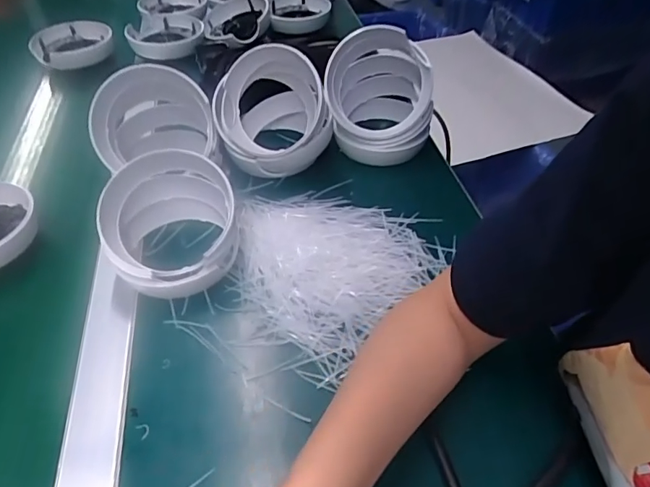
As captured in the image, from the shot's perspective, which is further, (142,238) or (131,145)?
(131,145)

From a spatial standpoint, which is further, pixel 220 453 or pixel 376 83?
pixel 376 83

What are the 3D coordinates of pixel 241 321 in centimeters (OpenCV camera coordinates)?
(-7.3, 6.8, 41.7)

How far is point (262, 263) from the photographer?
45.3 centimetres

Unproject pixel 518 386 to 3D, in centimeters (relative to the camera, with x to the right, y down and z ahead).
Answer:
(14.7, 11.0, 36.5)

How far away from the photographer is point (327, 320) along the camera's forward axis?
0.411 metres

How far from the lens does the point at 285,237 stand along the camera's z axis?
0.472m

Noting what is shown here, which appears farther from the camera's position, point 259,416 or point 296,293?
point 296,293

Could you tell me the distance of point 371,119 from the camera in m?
0.633

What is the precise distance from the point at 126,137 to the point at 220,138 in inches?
5.32

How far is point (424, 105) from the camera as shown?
53.1 cm

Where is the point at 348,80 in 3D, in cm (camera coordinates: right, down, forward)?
(3.0, -20.3, 59.5)

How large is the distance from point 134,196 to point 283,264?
167 millimetres

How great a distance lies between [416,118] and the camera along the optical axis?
0.535 metres

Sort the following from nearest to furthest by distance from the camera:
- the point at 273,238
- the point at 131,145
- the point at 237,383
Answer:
the point at 237,383 → the point at 273,238 → the point at 131,145

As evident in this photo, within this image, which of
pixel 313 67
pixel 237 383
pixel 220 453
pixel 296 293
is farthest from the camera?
pixel 313 67

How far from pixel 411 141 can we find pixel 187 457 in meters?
0.393

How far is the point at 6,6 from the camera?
1173mm

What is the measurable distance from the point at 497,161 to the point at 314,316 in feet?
1.894

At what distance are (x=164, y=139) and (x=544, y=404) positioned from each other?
497mm

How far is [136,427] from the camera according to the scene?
1.150ft

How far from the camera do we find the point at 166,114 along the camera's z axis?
1.857 feet

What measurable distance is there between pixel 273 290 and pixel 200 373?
95 millimetres
